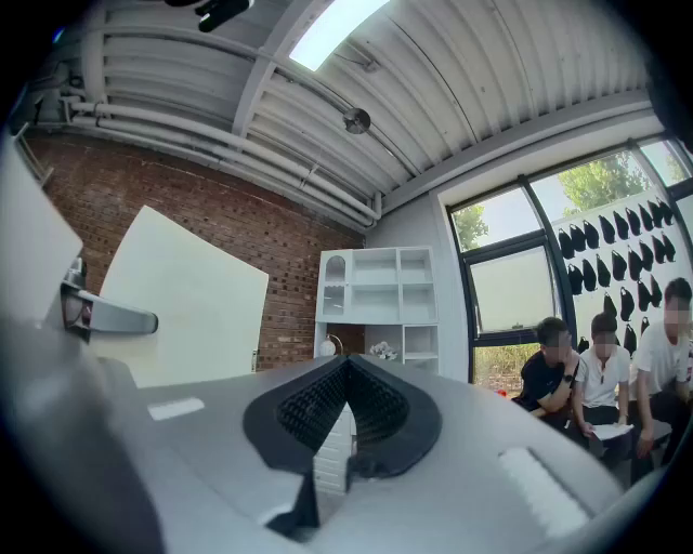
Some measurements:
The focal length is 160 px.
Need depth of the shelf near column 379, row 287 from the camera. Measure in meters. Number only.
1.36

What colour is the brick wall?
The brick wall is reddish-brown.

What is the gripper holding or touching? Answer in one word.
Nothing

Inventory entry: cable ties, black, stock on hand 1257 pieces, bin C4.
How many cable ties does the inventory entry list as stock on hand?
1257 pieces

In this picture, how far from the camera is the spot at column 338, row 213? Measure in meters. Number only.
1.86

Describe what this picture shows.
A wide-angle view from a gripper shows a room with a brick wall, a white shelving unit, a corrugated ceiling and three people sitting by large windows.

